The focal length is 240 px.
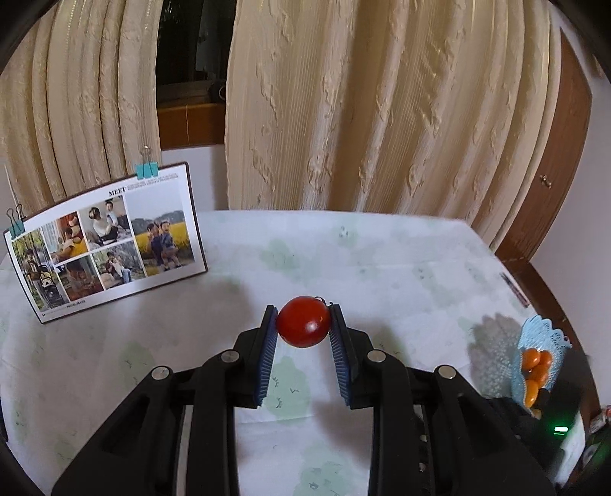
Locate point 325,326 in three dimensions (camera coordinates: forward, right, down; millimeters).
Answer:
(113, 11, 37)

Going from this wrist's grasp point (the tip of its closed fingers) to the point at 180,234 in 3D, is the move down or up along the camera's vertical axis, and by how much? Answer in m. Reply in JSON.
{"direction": "up", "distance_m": 0.057}

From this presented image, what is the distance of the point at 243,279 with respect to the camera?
0.295 m

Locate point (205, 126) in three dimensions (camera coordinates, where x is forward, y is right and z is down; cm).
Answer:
(50.2, -25.0, -32.2)

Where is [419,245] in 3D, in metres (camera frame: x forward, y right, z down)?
(0.397, 0.215, -0.011)

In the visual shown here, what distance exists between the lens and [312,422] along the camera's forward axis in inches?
6.88

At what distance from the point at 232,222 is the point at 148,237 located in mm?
140

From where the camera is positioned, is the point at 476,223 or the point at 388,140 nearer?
the point at 388,140

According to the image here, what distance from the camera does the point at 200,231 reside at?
334mm

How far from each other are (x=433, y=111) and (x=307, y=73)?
0.323m

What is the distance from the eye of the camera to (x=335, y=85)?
0.375 m

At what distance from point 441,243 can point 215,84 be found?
65.5cm

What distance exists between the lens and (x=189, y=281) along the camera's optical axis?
279mm

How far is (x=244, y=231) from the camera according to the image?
352mm

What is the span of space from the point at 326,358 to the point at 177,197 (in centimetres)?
24.3

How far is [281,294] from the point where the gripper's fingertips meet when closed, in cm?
15.8

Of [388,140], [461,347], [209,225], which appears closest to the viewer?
[461,347]

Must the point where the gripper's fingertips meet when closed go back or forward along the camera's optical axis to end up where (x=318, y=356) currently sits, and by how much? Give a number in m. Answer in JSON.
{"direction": "forward", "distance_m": 0.098}

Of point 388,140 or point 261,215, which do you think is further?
point 388,140

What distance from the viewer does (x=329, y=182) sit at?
66.4 cm

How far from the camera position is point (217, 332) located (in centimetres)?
23.3

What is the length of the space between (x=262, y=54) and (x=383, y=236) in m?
0.461

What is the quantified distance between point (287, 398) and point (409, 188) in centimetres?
60.4

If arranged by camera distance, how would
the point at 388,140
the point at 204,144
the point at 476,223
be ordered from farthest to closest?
the point at 476,223
the point at 388,140
the point at 204,144

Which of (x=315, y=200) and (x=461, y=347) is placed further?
(x=315, y=200)

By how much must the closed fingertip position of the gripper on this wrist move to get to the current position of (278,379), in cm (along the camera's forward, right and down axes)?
(7.4, -2.4, 9.0)

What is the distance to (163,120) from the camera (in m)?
0.451
